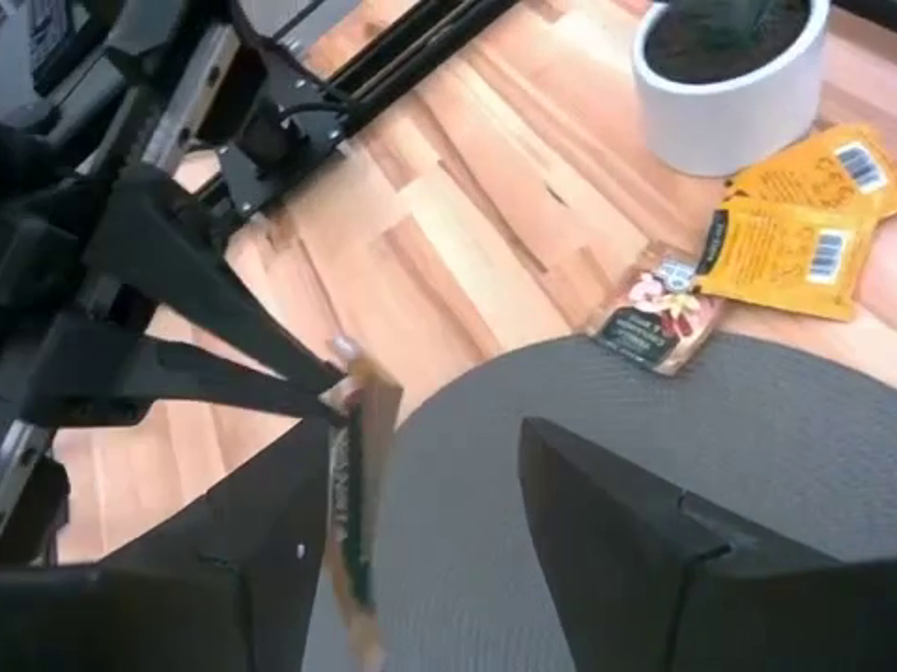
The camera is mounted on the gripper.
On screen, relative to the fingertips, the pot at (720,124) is higher.
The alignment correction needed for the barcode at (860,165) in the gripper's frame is 25.2 cm to the right and 3.0 cm up.
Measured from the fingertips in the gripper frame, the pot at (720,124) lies 18.4 cm to the right, 5.0 cm up and 26.2 cm forward.
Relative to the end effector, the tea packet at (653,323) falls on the right.
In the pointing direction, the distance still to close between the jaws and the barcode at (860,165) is 23.9 cm.
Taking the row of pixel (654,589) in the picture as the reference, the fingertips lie above it.
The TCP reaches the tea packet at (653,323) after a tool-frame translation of 15.1 cm to the right, 5.9 cm down and 23.4 cm forward.
